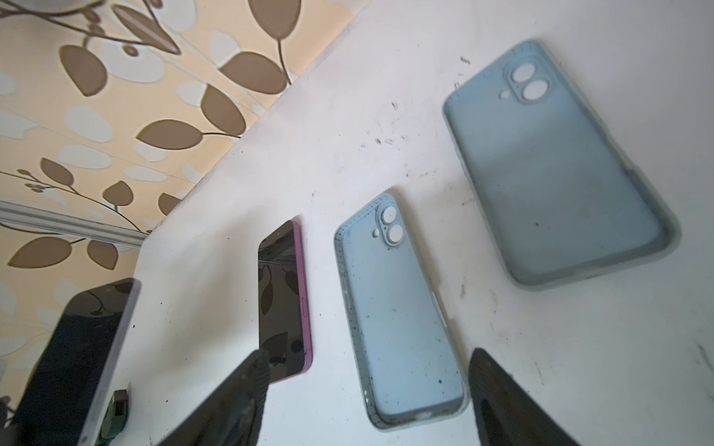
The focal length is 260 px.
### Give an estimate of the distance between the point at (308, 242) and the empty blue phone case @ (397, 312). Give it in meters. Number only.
0.129

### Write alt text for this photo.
A gripper hovers over a white surface with phones and blue phone cases, beside a leaf-patterned backdrop.

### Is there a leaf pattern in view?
Yes, there is.

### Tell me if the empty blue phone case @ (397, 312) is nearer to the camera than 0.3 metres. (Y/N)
Y.

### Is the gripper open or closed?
The gripper is open, with its fingers spread apart.

